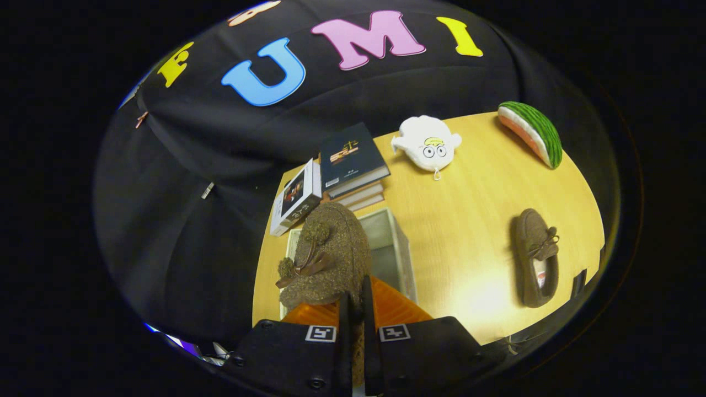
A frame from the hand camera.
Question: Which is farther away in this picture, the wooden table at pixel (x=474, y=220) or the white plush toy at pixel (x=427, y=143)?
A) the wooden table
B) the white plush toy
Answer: B

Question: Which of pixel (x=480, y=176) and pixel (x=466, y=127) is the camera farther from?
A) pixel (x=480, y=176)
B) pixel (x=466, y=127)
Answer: B

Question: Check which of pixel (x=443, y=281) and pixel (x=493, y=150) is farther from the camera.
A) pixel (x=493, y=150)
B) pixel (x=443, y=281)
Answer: A

